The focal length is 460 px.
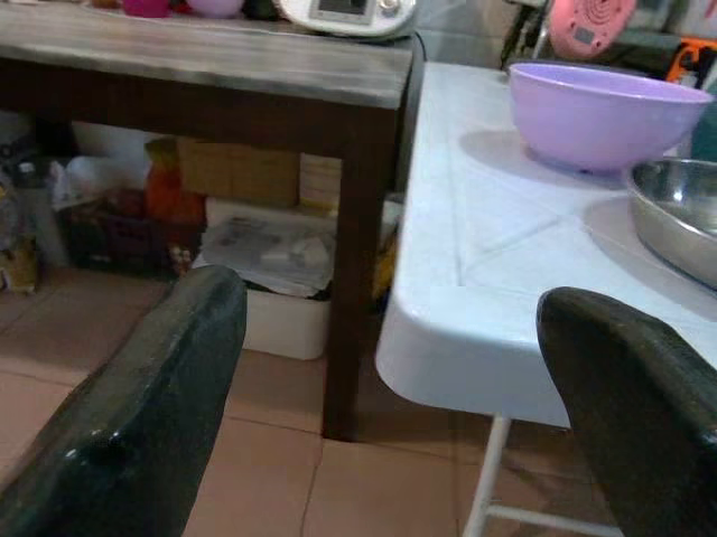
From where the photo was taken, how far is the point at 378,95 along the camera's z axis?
0.541 m

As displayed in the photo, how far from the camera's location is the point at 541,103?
344mm

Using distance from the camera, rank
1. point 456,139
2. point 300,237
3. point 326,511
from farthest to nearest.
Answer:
point 300,237, point 326,511, point 456,139

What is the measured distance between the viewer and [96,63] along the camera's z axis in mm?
563

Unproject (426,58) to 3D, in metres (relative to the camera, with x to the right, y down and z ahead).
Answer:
(0.161, -0.530, 1.160)

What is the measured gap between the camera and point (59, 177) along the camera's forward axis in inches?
48.26

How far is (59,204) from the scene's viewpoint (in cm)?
124.3

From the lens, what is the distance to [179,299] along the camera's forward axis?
0.080 meters

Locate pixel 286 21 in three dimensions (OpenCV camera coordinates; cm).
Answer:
(-17.5, -55.8, 103.4)

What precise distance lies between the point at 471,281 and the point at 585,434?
12.3cm

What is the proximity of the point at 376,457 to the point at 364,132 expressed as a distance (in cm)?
66.3

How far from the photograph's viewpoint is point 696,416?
0.197 ft

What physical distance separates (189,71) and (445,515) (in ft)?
2.768

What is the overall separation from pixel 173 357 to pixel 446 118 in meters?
0.448

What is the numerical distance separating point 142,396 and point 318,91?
0.537 metres

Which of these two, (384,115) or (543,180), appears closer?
(543,180)

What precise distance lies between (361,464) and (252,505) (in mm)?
218

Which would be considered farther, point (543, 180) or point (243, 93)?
point (243, 93)

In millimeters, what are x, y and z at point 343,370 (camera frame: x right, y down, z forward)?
(-37, 194, 845)

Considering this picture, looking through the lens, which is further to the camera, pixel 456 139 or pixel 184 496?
pixel 456 139

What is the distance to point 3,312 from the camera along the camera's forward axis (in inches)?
46.25

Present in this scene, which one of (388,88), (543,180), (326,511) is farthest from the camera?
(326,511)

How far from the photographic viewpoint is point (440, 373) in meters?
0.188
